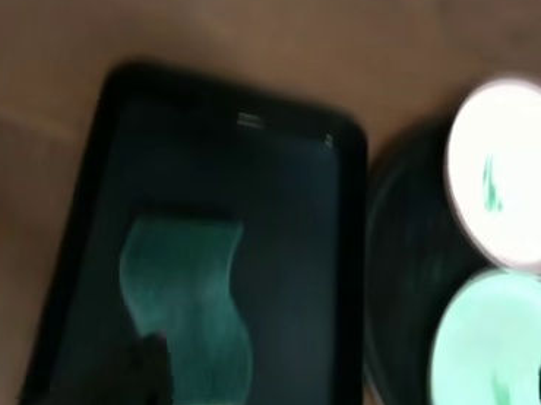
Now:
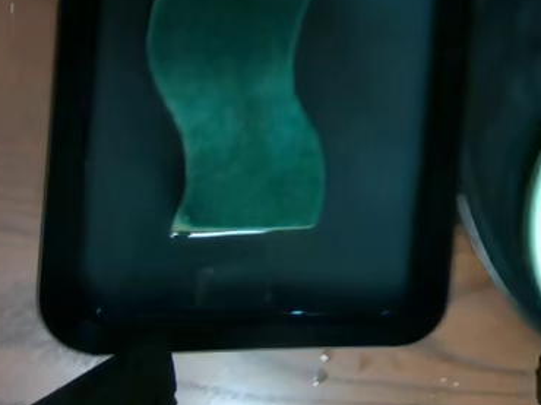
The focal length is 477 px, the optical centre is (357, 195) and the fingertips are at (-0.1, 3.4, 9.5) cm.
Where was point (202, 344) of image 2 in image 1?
out of view
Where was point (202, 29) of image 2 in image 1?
[162, 253]
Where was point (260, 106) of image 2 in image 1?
[203, 307]
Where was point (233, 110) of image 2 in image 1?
[182, 312]
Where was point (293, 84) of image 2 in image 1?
[229, 289]
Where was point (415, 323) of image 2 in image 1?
out of view
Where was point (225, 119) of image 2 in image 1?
[176, 319]
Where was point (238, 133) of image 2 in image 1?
[184, 330]
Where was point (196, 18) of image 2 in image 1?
[158, 245]
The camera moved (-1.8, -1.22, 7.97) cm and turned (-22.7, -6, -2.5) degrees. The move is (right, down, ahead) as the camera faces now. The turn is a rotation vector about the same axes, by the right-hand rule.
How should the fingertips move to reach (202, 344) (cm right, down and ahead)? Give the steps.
In image 1: out of view, so can't triangulate
Depth: about 23.4 cm
Right of the camera = (x - centre x) * depth / focal length = (202 - 357) * 23.4 / 477 = -7.6 cm
Down from the camera = (y - centre y) * depth / focal length = (344 - 195) * 23.4 / 477 = 7.3 cm
Offset = (right, down, depth) - fingertips = (-7.6, 7.3, 23.4) - (-0.1, 3.4, 9.5) = (-7.5, 3.9, 13.9) cm
Between the fingers? no
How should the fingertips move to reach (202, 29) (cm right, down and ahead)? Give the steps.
In image 1: (162, 253)
Lens distortion: small
Corrected for the turn = (162, 253) rotated by (22.7, 6, 2.5) degrees = (215, 54)
Disparity in y = 54 - 29 = 25 px
Pixels from centre = 54 - 195 = -141 px
Depth = (focal length * move down - pixels from centre * move ahead) / disparity = (477 * (-1.22) - (-141) * 7.97) / 25 = (-581.94 - (-1123.77)) / 25 = 541.83 / 25 = 21.7 cm
Right of the camera = (x - centre x) * depth / focal length = (202 - 357) * 21.7 / 477 = -7.1 cm
Down from the camera = (y - centre y) * depth / focal length = (29 - 195) * 21.7 / 477 = -7.6 cm
Offset = (right, down, depth) - fingertips = (-7.1, -7.6, 21.7) - (-0.1, 3.4, 9.5) = (-7.0, -11.0, 12.2) cm
Between the fingers? no
